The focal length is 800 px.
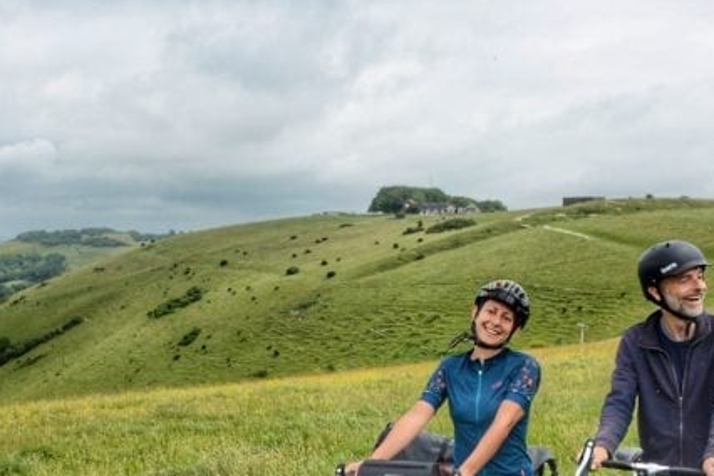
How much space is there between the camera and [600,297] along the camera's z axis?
6181cm

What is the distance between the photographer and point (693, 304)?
15.8 ft

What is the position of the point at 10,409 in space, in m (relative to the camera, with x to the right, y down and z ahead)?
(-10.05, 4.99, 21.78)

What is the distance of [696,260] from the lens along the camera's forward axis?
4.81 meters

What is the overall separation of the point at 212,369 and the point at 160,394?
41.6m

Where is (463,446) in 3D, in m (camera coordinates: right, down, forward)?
(0.65, 1.32, 4.91)

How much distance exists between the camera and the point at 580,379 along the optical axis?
71.1ft

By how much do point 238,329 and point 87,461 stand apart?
6294cm

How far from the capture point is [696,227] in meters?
81.7

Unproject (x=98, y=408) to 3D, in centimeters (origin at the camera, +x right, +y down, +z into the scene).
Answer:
(-694, 458, 2033)

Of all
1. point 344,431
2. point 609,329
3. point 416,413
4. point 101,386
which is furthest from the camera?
point 101,386

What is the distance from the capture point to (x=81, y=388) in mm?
69170

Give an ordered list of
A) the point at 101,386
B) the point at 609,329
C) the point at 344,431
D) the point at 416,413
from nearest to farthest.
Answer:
the point at 416,413
the point at 344,431
the point at 609,329
the point at 101,386

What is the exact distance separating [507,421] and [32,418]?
1606 cm

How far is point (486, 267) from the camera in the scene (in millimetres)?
74465

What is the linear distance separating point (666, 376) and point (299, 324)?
66372 mm

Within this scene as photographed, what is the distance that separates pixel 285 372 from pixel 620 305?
2492 centimetres

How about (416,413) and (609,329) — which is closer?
(416,413)

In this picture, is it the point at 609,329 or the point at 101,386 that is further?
the point at 101,386

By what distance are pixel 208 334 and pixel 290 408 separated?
58825 mm

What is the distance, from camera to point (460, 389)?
4.89 meters

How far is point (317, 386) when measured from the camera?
24.0 metres
